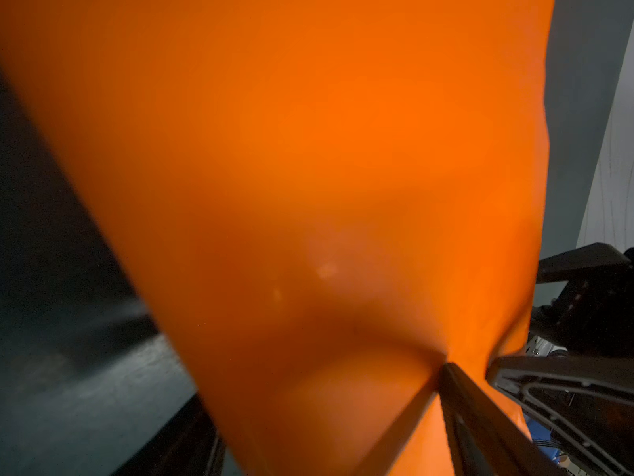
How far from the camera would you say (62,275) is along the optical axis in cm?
8.9

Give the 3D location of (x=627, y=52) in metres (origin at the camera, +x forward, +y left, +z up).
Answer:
(0.370, -0.491, 0.273)

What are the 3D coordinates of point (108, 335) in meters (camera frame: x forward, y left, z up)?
(0.100, 0.072, -0.032)

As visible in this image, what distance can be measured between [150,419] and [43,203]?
0.086 m

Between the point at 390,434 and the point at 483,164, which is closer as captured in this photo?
the point at 483,164

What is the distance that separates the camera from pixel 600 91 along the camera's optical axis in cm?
33.3

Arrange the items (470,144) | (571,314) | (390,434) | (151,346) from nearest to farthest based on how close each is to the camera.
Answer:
(470,144)
(390,434)
(151,346)
(571,314)

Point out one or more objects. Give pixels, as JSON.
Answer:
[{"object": "thin bright orange paper sheet", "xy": [331, 165]}]

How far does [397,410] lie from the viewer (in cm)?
8.7

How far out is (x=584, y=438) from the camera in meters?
0.112

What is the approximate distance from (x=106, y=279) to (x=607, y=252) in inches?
10.03

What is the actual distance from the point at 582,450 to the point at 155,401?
0.626 ft

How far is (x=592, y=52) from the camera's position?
0.282 meters

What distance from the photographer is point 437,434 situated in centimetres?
9.5

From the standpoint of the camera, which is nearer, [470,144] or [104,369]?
[470,144]

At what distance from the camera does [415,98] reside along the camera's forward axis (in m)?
0.052

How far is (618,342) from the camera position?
0.138 metres

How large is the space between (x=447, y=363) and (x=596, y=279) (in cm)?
13.5
